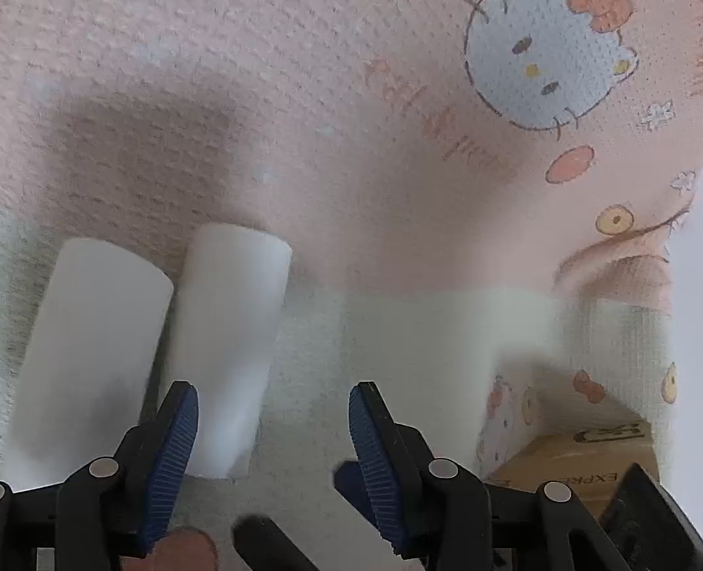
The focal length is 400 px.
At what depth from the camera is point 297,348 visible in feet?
0.715

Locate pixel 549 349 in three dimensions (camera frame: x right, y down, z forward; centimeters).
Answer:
(31.4, 9.7, 56.8)

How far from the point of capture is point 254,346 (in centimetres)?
15.6

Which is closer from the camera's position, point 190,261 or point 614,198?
point 190,261

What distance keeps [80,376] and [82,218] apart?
69 mm

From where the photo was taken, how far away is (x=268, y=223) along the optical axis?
0.681ft

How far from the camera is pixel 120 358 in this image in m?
0.115

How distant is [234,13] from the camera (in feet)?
0.430

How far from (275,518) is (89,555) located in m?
0.155

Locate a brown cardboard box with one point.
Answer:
(581,462)

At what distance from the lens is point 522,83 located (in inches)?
9.51

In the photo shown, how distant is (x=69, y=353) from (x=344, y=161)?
0.580ft

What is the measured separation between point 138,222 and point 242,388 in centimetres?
8.4

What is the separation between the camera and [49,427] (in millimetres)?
89

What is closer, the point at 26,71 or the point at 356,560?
the point at 26,71

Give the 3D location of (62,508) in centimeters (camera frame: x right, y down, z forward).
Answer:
(-5.3, 4.3, 5.2)

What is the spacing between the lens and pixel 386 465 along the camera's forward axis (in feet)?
0.275

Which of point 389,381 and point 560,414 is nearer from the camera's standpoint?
point 389,381
